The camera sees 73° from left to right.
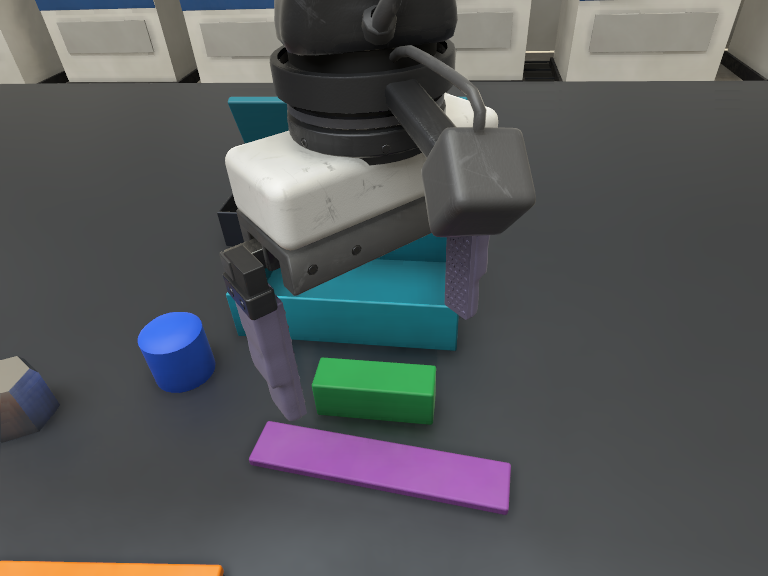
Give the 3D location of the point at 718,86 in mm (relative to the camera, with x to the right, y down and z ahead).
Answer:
(615, -371, 947)

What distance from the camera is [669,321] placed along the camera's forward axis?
46.4 cm

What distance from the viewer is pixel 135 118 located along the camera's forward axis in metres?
0.957

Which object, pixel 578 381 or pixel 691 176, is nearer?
pixel 578 381

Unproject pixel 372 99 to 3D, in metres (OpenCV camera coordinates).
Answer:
(-0.004, -0.063, 0.172)

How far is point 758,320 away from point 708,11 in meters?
3.211

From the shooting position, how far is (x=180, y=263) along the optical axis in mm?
573

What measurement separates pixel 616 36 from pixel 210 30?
2474mm

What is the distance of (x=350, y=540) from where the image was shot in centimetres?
32.2

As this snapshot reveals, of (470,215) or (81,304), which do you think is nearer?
(470,215)

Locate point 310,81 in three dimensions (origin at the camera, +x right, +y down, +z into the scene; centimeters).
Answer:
(-2.5, -6.9, 17.2)

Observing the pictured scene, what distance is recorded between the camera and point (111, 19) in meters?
3.470

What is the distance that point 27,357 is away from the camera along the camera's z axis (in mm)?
466

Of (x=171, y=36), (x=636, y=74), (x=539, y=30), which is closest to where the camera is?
(x=636, y=74)

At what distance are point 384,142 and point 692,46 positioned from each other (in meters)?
3.546

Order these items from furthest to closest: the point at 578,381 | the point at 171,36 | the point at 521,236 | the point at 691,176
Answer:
the point at 171,36 > the point at 691,176 > the point at 521,236 > the point at 578,381

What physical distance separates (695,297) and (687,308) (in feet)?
0.069

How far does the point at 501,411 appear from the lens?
394 millimetres

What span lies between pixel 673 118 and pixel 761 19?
3.358 metres

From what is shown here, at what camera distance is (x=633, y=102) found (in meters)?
0.903

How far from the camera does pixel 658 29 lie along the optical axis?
292.5 cm

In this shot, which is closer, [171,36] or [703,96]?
[703,96]

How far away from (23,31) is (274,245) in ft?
15.301
